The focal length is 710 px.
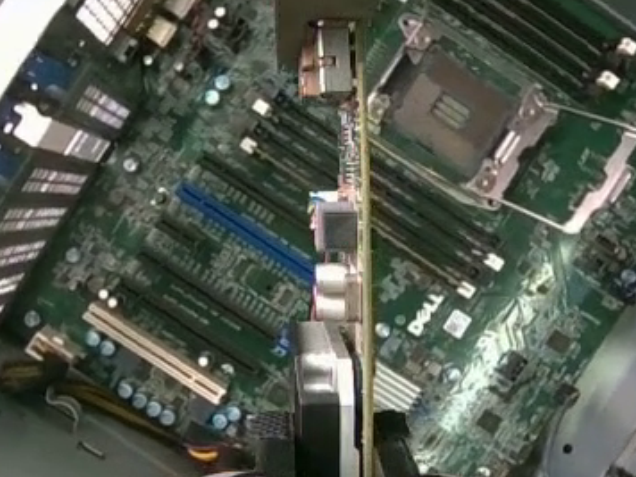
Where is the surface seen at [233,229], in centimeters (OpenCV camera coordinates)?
(-4.6, -0.5, 37.7)

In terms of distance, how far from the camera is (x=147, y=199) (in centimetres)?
38.2

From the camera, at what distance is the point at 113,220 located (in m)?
0.381

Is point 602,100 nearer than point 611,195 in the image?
No

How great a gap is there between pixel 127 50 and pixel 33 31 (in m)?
0.129

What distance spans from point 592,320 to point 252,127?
0.712ft

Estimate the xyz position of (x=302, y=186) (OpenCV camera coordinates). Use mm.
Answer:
(-8, -28, 384)

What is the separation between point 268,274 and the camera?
0.387 m

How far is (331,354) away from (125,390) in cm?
26.5

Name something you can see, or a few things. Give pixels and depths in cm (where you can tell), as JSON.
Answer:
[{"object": "gpu", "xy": [361, 233]}, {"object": "green motherboard", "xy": [563, 320], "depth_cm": 39.8}]

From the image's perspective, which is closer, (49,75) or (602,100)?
(49,75)

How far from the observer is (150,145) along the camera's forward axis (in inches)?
14.96

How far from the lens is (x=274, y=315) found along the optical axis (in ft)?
1.274

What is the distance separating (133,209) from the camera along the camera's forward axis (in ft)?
1.252

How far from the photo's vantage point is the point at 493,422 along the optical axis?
0.398m

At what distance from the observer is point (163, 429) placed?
1.264 ft

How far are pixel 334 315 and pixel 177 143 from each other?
0.250 m

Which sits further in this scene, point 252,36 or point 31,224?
point 252,36
